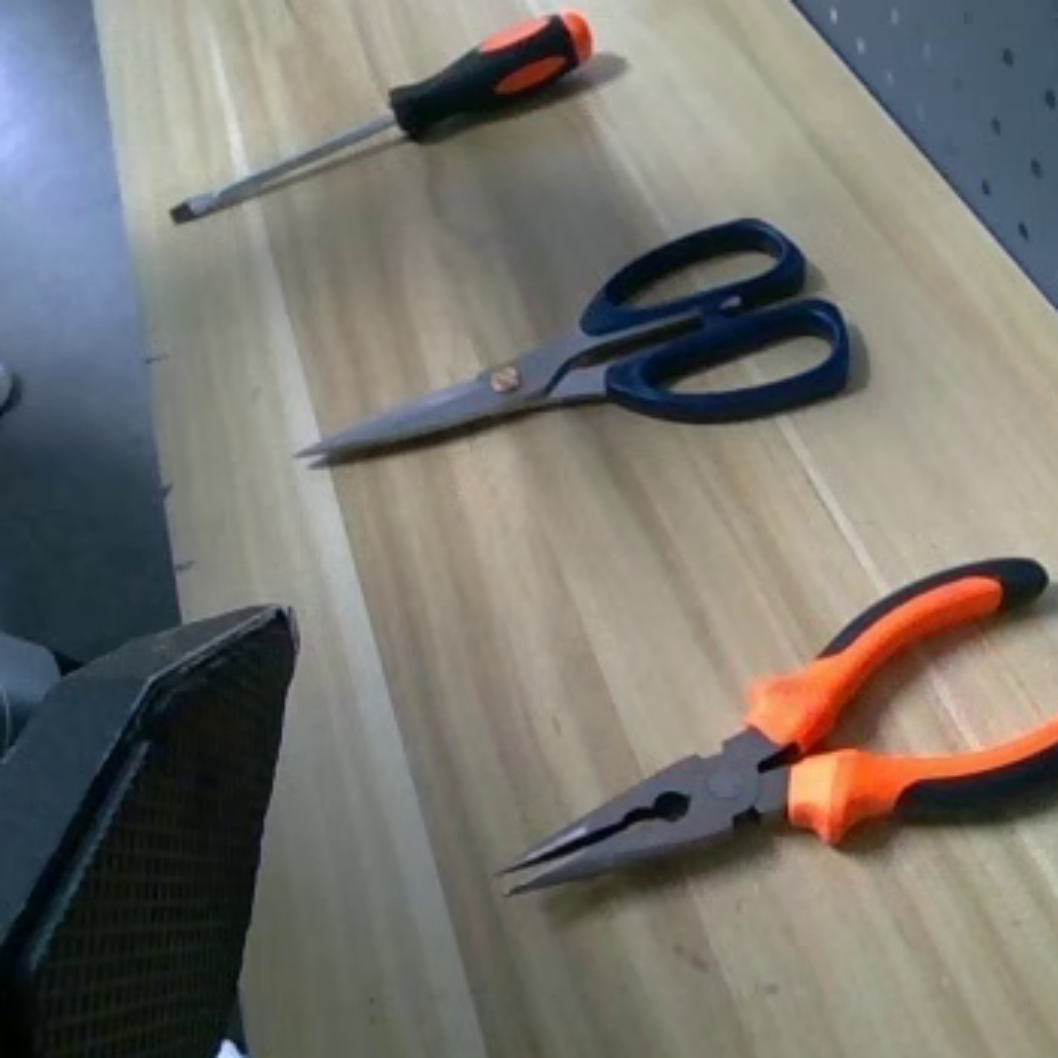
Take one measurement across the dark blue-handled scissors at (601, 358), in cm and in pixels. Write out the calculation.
Real size ~ 15.6 cm
Opposite edges: (348, 427), (816, 300)
Size in the image = sqrt((816 - 348)**2 + (427 - 300)**2) = 485 px
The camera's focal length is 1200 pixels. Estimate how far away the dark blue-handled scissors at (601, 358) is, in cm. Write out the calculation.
Distance from the camera = focal length * real size / size in the image = 1200 * 15.6 / 485 = 38.6 cm
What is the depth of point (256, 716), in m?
0.092
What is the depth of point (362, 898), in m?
0.295
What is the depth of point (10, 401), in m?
1.351
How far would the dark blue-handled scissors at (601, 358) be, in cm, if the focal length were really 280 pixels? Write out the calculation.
Distance from the camera = focal length * real size / size in the image = 280 * 15.6 / 485 = 9.0 cm
